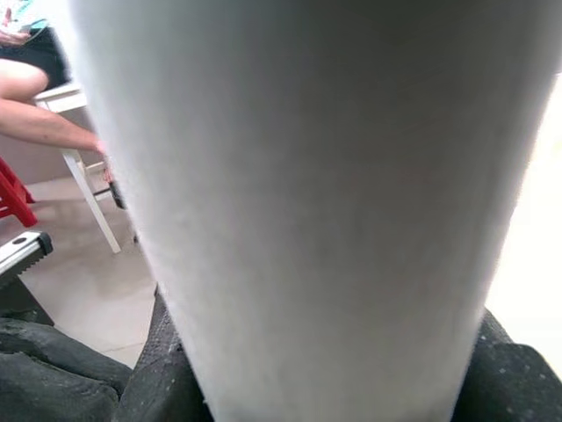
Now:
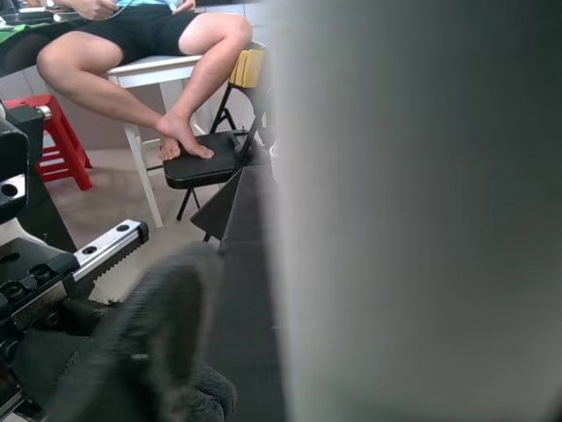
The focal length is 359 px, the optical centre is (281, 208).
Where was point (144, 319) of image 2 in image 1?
on the gripper
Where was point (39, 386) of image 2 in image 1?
out of view
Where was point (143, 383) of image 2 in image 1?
on the gripper
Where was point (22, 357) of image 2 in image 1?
out of view
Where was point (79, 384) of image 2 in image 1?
on the gripper
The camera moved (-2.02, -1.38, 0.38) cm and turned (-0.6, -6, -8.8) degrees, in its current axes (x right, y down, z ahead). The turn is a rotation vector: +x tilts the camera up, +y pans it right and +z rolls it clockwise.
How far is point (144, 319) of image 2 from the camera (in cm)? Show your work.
Same point in image 1: it moves with the camera, so can't triangulate
Depth by eye ≈ 6.2 cm
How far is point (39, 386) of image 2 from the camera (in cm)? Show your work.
Same point in image 1: out of view, so can't triangulate
Depth by eye ≈ 12.8 cm
